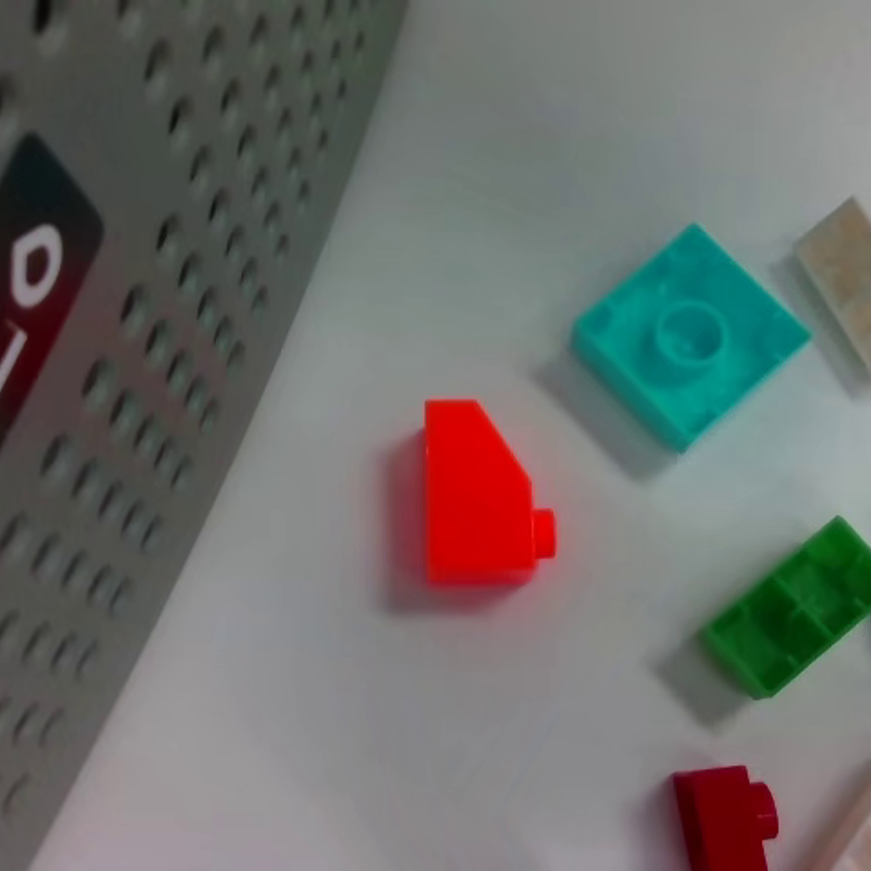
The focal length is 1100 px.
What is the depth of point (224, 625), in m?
0.201
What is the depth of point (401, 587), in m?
0.203
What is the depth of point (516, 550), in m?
0.191
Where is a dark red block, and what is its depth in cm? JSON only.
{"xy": [721, 819], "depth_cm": 17.9}
